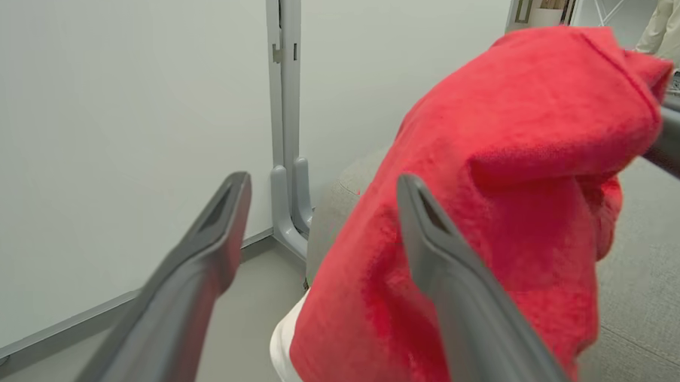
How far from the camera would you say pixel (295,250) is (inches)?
Roughly 33.1 in
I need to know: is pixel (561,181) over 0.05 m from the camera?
Yes
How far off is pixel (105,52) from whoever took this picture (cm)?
Roughly 49.6 cm
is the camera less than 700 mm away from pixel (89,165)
Yes
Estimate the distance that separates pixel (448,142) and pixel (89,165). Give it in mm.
Roughly 600 mm
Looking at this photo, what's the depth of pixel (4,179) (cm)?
Roughly 46.7 cm
